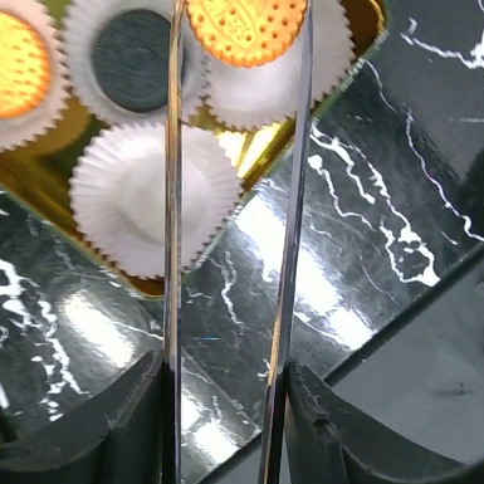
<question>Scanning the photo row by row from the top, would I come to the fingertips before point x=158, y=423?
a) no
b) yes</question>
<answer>b</answer>
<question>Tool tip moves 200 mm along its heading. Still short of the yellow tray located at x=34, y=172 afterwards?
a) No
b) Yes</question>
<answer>a</answer>
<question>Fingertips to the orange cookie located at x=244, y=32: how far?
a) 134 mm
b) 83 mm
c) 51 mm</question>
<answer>a</answer>
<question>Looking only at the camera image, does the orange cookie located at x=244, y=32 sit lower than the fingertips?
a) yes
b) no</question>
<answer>b</answer>
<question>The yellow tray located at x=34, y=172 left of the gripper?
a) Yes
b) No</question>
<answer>a</answer>
